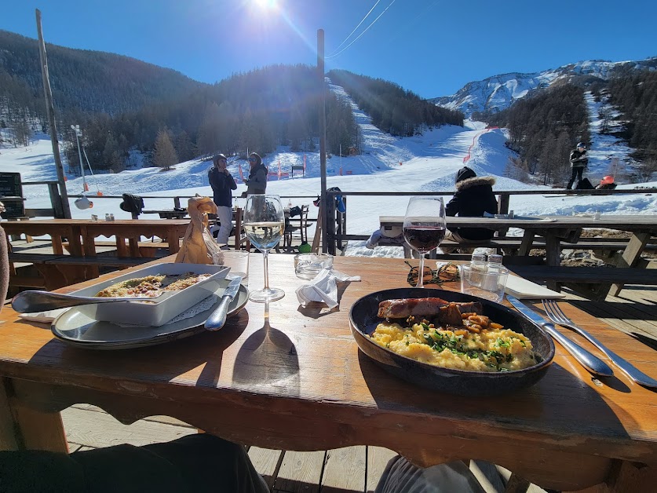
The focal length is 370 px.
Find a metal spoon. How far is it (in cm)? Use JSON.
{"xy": [67, 301], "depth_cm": 43.6}
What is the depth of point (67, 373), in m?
0.443
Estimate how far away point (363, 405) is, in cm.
38.5
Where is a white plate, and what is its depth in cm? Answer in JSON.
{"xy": [133, 335], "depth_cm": 47.4}
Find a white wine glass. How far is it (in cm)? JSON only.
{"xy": [264, 236], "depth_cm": 66.6}
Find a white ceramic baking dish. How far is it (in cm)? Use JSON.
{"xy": [157, 305], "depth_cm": 47.4}
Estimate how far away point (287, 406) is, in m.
0.402
